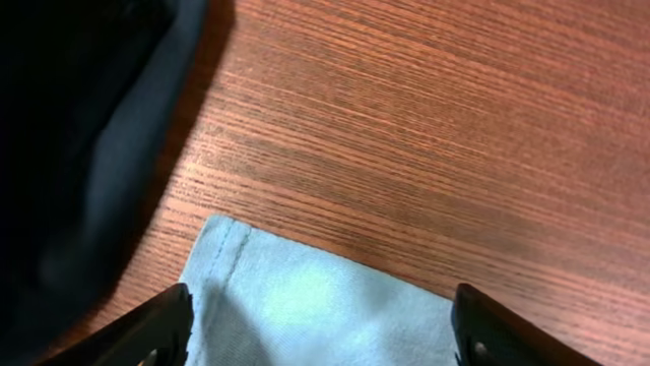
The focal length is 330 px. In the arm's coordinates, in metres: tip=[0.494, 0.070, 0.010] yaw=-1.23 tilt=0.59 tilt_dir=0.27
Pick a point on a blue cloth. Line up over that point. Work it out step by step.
Blue cloth: pixel (297, 306)
Spot straight below the gripper: (319, 287)
Gap right in the picture ≈ -0.008 m
Gap up in the picture ≈ -0.007 m
Picture right, in the arm's axes = (cos(yaw), sin(yaw)) = (cos(-1.23), sin(-1.23)) = (0.334, -0.942)
Picture up, in the arm's axes = (-sin(yaw), cos(yaw)) = (0.942, 0.334)
Move = gap right × picture right + gap up × picture up = -0.008 × (0.334, -0.942) + (-0.007) × (0.942, 0.334) = (-0.009, 0.005) m
Target = tip + move = (0.494, 0.070) + (-0.009, 0.005) = (0.485, 0.075) m
Distance to move = √((-0.009)² + 0.005²) = 0.010 m
Lined up before moving (within 0.02 m)? 0.010 < 0.02, so yes
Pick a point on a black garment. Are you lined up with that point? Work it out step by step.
Black garment: pixel (95, 56)
Spot straight below the gripper: (319, 287)
Gap right in the picture ≈ -0.068 m
Gap up in the picture ≈ 0.071 m
Picture right, in the arm's axes = (cos(yaw), sin(yaw)) = (cos(-1.23), sin(-1.23)) = (0.334, -0.942)
Picture up, in the arm's axes = (-sin(yaw), cos(yaw)) = (0.942, 0.334)
Move = gap right × picture right + gap up × picture up = -0.068 × (0.334, -0.942) + 0.071 × (0.942, 0.334) = (0.044, 0.088) m
Target = tip + move = (0.494, 0.070) + (0.044, 0.088) = (0.538, 0.158) m
Distance to move = √(0.044² + 0.088²) = 0.098 m
Lined up (within 0.02 m)? 0.098 ≥ 0.02, so no
